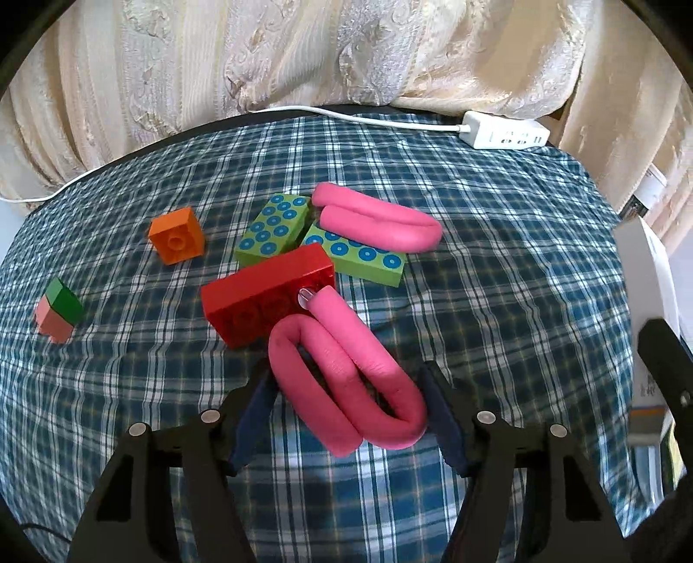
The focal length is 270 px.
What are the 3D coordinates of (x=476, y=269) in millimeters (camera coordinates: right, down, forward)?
(86, -16, 162)

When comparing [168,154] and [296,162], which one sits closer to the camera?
[296,162]

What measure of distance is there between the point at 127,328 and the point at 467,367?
20.9cm

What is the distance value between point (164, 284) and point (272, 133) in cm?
22.5

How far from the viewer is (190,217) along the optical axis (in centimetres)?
14.8

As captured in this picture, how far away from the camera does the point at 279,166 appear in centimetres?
22.6

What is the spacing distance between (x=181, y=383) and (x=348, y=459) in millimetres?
94

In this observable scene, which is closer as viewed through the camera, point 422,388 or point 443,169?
point 422,388

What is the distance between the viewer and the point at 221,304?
0.110 metres

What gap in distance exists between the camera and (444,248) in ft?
0.563

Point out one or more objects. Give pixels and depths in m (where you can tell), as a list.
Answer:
- white power strip (505, 135): 0.262 m
- red brick (264, 295): 0.116 m
- folded pink foam roller (342, 381): 0.105 m
- orange brick (176, 235): 0.145 m
- small green-and-pink block (59, 310)

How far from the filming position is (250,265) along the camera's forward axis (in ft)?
0.509

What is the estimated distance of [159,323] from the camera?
13.4cm

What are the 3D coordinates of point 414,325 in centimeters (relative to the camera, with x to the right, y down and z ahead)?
(3.6, 1.7, 14.0)

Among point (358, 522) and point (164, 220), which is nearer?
point (358, 522)

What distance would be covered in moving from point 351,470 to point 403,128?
345mm

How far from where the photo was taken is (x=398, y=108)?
30.8 cm

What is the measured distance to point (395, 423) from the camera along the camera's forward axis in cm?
9.4
